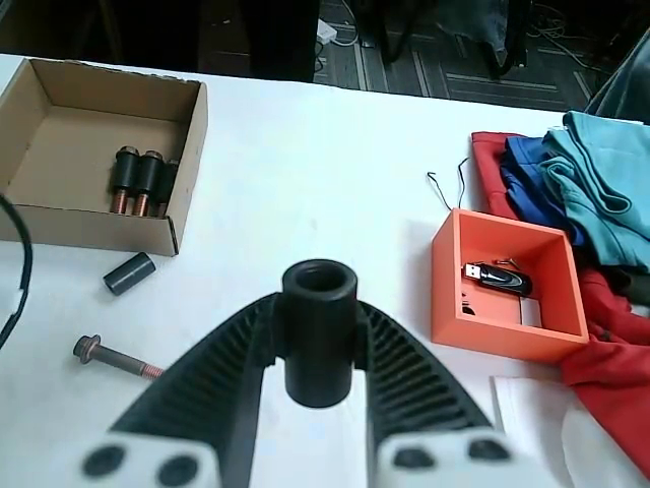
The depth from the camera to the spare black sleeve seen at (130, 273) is 33.7 cm.
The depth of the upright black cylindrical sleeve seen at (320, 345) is 12.3 cm.
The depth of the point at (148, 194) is 37.8 cm.
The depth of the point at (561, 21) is 189.0 cm.
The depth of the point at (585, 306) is 36.2 cm.
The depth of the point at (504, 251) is 40.9 cm.
